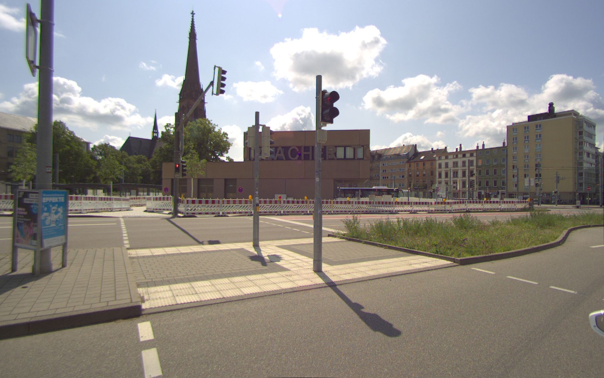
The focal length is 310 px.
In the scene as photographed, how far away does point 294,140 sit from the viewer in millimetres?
31414

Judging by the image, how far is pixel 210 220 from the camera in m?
14.6

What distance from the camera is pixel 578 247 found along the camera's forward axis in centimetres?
874

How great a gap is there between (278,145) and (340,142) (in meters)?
6.28

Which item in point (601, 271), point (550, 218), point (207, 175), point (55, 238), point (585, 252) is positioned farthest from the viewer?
point (207, 175)

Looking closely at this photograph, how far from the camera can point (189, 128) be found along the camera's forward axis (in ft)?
254

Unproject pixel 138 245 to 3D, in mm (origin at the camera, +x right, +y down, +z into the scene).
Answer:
(-4337, 1359, 8109)

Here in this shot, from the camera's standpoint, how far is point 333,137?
30.8 meters

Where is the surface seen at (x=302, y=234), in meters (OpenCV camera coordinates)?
(-0.05, 1.42, 10.66)

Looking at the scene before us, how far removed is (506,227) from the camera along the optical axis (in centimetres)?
1237

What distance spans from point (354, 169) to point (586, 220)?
17.8 metres

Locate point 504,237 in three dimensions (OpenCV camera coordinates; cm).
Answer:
(605, 134, 936)

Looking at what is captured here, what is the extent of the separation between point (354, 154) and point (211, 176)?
587 inches

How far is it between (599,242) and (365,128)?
22.2 metres

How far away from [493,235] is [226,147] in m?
74.9

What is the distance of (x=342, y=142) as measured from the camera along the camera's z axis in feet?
101

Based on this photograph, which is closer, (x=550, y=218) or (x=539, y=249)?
(x=539, y=249)

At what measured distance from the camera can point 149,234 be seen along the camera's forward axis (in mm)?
9867

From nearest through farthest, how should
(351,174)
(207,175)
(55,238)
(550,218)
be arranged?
1. (55,238)
2. (550,218)
3. (351,174)
4. (207,175)

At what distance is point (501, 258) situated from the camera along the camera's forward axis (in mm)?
7131

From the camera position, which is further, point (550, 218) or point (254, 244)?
point (550, 218)

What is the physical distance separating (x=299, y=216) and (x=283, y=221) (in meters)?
2.86

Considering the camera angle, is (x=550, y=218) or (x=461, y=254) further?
(x=550, y=218)
